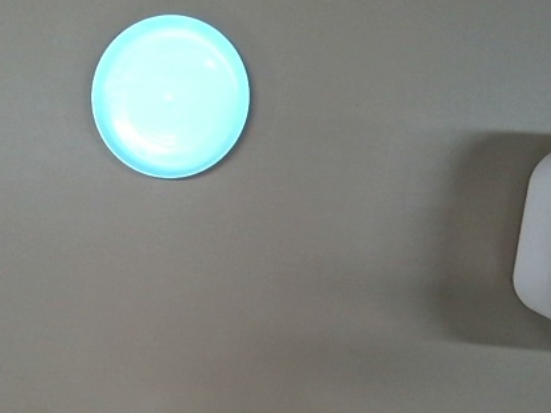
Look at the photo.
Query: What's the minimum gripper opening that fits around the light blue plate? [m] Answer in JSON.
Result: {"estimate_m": 0.185}
